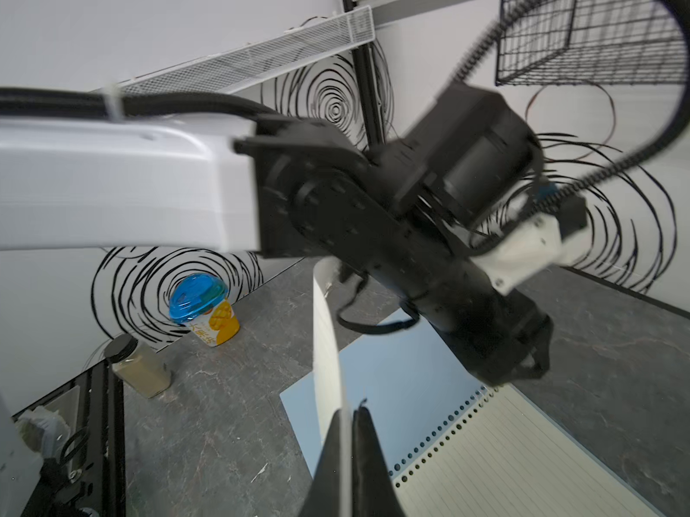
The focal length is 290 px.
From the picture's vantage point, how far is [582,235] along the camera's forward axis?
21.9 cm

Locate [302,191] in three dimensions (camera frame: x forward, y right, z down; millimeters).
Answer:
(135, -20, -29)

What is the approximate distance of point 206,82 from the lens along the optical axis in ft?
1.602

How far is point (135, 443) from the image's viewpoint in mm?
439

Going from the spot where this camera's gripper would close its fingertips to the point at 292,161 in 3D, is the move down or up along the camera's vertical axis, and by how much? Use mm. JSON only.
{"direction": "up", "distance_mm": 91}

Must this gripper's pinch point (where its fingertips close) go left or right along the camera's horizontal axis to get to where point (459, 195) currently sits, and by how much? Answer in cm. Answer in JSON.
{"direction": "right", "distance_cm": 6.5}

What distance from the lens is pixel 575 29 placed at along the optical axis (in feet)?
1.098

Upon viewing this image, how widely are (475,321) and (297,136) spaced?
17.4 centimetres

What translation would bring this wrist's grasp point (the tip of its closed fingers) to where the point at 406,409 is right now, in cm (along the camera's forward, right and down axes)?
(28.5, 7.9, 13.5)

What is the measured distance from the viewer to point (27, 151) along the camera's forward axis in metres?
0.111

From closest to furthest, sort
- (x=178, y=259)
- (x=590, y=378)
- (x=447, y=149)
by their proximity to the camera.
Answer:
1. (x=447, y=149)
2. (x=590, y=378)
3. (x=178, y=259)

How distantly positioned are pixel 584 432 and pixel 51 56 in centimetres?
81.1

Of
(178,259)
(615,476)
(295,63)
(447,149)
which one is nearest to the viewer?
(447,149)

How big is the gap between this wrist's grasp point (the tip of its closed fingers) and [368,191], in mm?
96

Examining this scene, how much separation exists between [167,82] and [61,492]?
559 millimetres

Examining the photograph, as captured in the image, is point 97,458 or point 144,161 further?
point 97,458

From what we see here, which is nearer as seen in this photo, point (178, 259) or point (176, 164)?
point (176, 164)

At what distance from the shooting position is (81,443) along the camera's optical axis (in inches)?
17.92

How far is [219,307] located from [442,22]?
612 mm

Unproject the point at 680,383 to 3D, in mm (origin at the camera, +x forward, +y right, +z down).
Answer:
(327, 390, 135)

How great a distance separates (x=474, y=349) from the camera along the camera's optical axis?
21.1cm

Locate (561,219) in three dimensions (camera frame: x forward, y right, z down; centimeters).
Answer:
(21.4, 16.3, -2.7)

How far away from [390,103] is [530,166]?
61.7cm

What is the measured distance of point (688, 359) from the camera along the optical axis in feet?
1.123

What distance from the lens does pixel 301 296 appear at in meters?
0.593

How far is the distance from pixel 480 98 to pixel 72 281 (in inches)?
26.34
